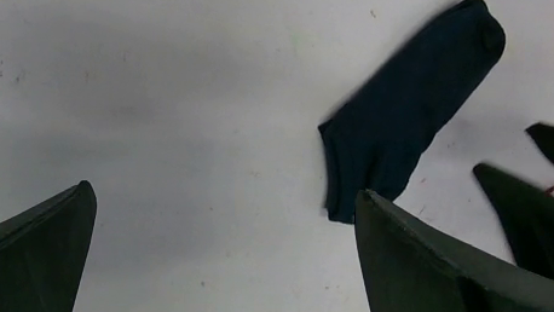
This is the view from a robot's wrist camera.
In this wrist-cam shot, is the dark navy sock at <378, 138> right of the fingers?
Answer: yes
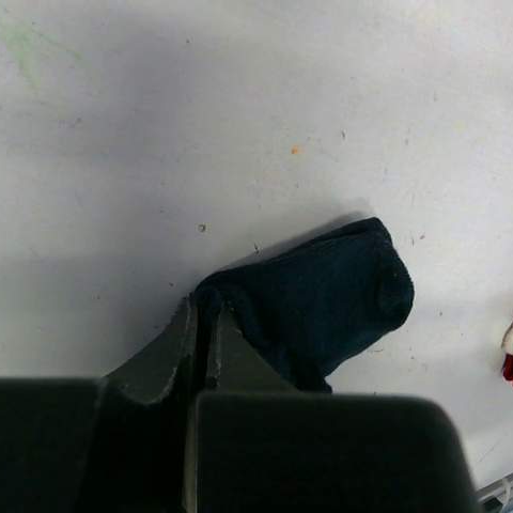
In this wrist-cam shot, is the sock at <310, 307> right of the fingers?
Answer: yes
